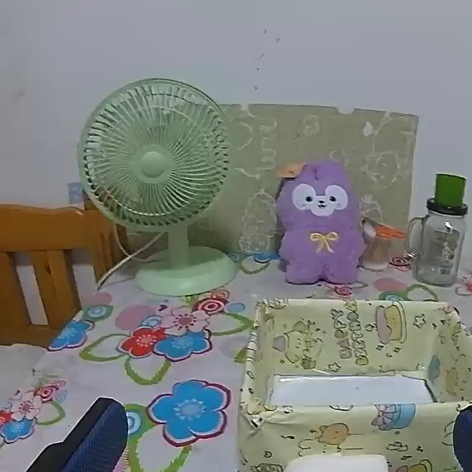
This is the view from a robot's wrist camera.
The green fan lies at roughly 45.8 cm from the camera.
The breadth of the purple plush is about 12.8 cm.
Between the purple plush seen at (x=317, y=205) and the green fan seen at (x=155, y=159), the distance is 27.9 cm.
